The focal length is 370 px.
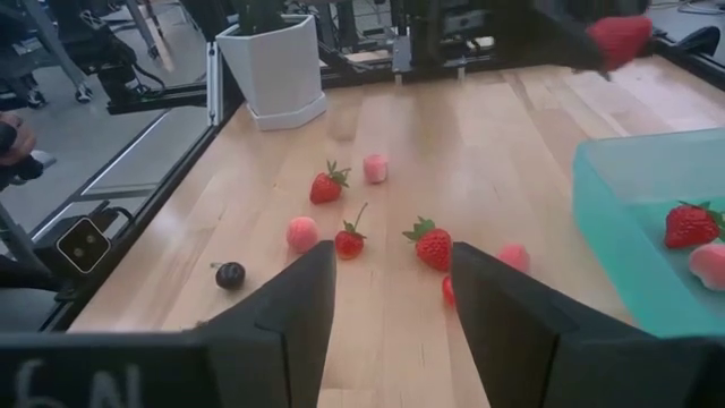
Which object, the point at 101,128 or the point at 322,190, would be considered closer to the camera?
the point at 322,190

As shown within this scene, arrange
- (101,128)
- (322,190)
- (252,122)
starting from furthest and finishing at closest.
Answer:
(101,128) > (252,122) > (322,190)

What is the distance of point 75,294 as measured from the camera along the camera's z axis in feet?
1.14

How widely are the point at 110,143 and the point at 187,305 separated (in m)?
3.27

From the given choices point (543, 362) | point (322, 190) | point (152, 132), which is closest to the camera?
point (543, 362)

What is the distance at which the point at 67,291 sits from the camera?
1.151ft

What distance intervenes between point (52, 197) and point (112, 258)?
2620 millimetres

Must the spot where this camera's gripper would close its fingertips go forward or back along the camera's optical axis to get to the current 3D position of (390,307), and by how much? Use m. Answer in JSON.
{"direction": "forward", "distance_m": 0.184}

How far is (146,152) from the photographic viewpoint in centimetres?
268.3

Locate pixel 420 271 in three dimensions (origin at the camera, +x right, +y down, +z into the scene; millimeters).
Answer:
(51, 59, 318)

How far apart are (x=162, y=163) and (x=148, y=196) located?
229.0cm

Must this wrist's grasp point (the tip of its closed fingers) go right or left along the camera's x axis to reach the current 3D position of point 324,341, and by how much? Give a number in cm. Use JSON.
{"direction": "left", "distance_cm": 2.0}

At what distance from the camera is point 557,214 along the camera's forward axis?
345 mm

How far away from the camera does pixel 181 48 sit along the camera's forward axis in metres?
4.41

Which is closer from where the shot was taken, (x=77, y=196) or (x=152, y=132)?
(x=77, y=196)

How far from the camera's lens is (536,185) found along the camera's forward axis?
0.38 m

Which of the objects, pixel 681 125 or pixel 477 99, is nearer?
pixel 681 125

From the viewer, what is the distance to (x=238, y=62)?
1.743 feet

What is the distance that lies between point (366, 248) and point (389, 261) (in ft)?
0.09

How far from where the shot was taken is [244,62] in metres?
0.52

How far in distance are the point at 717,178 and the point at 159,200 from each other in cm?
58.5

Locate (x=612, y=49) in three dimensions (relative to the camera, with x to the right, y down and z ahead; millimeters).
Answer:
(157, -97, 228)

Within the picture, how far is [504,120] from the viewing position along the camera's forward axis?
497 mm

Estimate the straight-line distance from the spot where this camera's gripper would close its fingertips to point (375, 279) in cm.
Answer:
21.4

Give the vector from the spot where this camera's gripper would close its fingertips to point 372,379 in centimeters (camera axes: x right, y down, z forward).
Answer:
(-0.4, 10.1, 13.9)

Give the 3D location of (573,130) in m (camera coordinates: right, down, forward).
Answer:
(0.262, -0.090, 0.451)

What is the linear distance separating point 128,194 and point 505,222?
7.964 ft
